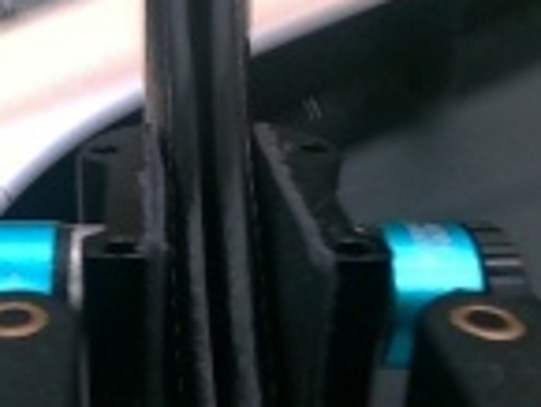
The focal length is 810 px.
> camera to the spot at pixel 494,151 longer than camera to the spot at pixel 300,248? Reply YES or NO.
YES
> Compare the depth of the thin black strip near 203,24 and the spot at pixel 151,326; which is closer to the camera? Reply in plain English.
The spot at pixel 151,326 is nearer the lens.
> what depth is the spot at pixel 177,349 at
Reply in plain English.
About 9.0 centimeters.
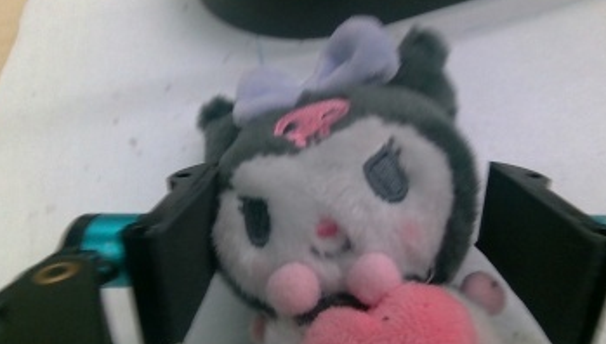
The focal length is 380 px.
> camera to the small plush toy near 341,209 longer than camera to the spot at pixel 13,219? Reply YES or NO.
NO
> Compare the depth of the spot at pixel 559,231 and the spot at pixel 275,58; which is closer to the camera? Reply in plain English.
The spot at pixel 559,231 is nearer the lens.
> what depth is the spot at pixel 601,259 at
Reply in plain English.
About 6.2 centimeters.
